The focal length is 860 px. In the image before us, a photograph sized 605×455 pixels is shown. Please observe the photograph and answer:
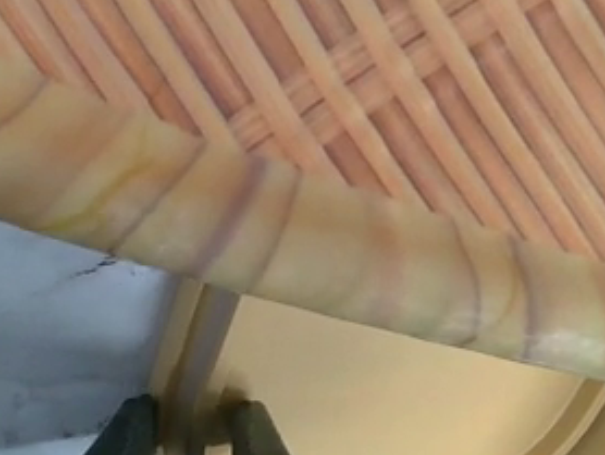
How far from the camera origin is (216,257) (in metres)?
0.08

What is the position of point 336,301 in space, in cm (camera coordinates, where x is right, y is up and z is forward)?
(0.3, -0.7, 8.2)

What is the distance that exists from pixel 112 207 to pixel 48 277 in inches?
2.38

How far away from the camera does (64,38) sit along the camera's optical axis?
0.08 metres

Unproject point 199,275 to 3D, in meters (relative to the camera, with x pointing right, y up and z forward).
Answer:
(-0.010, -0.004, 0.078)

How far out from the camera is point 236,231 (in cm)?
7.9

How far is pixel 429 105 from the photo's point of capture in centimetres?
9.0

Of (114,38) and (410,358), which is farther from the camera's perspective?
(410,358)

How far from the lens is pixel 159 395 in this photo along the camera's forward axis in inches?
5.77

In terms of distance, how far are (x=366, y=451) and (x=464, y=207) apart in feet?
0.32

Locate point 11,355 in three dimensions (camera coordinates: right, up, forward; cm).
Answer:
(-4.7, -2.1, 13.3)

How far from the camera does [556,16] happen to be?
3.65 inches

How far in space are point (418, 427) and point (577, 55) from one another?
103mm

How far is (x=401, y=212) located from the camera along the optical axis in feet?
0.28

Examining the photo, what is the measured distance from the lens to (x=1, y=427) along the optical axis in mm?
139

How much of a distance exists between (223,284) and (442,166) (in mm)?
26

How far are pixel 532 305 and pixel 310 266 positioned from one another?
23 mm

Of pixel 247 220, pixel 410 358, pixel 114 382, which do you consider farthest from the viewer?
pixel 410 358

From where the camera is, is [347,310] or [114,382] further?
[114,382]

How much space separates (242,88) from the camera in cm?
8.6

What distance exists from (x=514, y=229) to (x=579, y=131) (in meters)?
0.01

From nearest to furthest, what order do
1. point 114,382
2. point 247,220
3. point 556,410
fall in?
point 247,220 → point 114,382 → point 556,410
